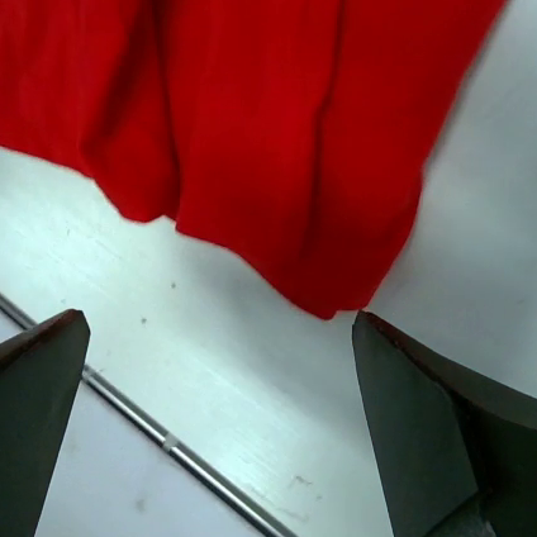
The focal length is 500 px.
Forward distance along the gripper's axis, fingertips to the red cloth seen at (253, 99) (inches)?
2.3 in.
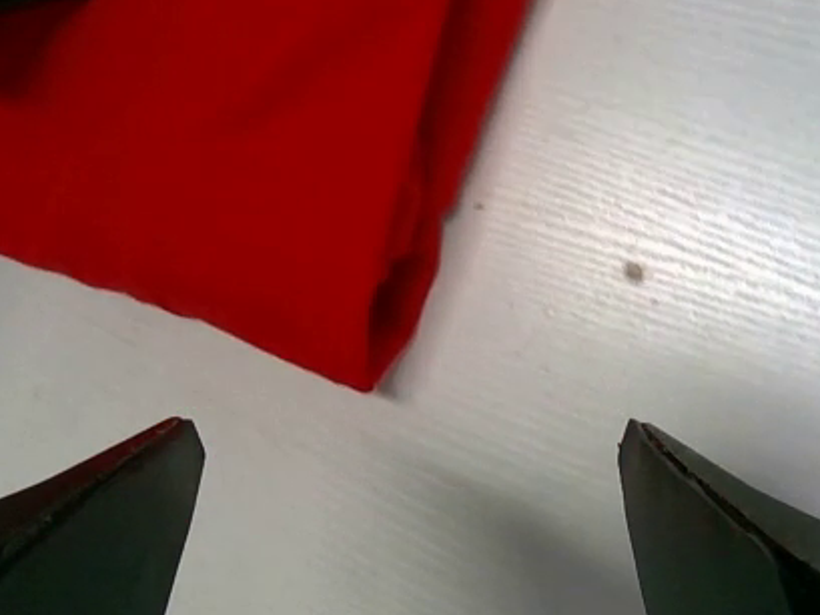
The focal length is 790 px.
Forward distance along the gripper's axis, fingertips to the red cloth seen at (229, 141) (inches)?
5.3 in.
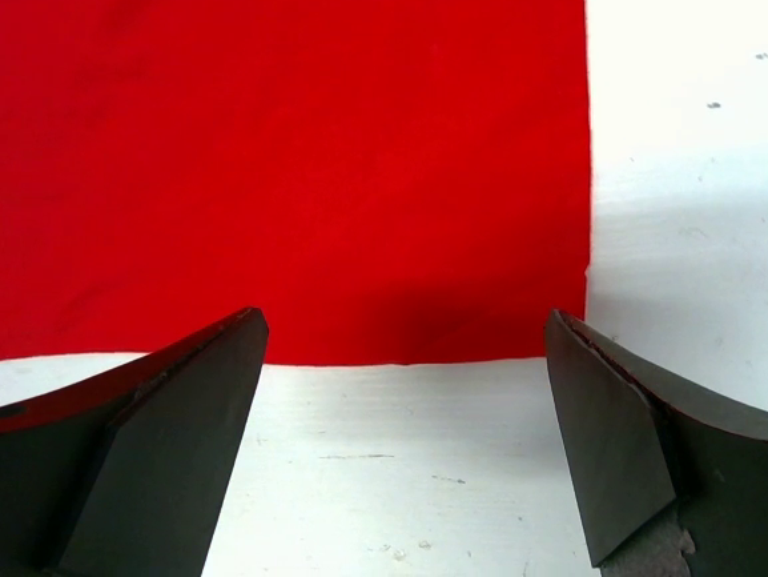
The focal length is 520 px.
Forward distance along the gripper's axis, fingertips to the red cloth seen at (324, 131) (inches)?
4.0 in.
